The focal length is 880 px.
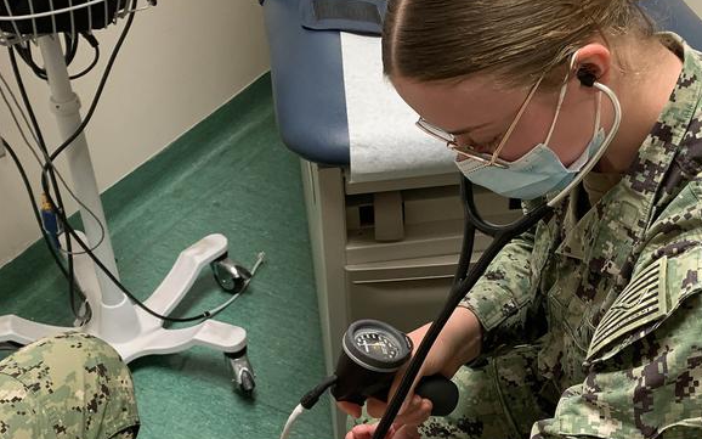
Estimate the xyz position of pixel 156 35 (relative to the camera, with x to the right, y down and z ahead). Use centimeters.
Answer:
(-46, -43, 210)

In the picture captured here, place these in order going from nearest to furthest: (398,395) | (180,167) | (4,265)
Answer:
(398,395) → (4,265) → (180,167)

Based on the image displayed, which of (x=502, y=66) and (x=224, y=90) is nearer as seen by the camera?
(x=502, y=66)

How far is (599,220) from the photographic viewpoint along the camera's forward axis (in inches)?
33.2

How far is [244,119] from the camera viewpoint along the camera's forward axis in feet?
8.10

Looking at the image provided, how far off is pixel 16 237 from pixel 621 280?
4.75 feet

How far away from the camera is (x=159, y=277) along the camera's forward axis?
6.53 ft

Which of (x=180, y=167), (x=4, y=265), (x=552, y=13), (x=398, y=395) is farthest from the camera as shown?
(x=180, y=167)

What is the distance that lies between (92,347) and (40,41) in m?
0.50

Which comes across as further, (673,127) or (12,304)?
(12,304)

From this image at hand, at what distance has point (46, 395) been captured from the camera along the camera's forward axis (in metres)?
1.09

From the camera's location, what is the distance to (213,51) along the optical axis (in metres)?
2.32

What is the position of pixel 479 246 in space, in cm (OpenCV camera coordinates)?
(20, 4, 138)

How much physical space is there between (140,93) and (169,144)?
0.61 ft

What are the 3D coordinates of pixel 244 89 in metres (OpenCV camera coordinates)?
(-0.30, -0.36, 2.48)

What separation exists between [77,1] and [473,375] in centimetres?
76

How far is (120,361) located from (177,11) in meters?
1.15

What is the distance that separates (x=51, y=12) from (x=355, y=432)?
2.31 feet

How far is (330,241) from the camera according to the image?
135 cm

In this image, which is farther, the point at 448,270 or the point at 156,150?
the point at 156,150

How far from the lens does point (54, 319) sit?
1.89m

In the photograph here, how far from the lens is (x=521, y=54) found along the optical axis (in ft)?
2.33

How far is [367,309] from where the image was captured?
4.73 feet
